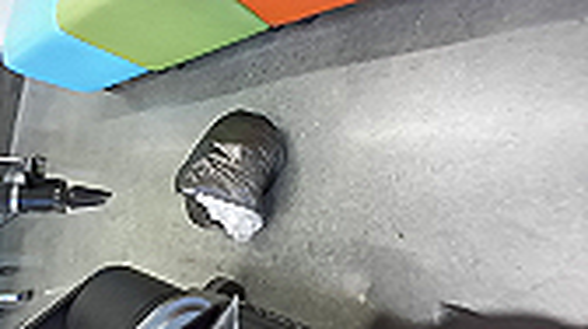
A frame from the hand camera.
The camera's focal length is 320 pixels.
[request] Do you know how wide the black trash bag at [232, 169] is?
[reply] 21.3 cm, roughly.
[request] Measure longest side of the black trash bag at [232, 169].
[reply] 34.2 cm.
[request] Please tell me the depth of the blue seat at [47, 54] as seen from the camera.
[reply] Its depth is about 114.1 cm.
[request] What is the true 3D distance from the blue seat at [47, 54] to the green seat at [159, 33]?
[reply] 51.5 cm or so.
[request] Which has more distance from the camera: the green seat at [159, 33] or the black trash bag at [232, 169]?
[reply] The green seat.
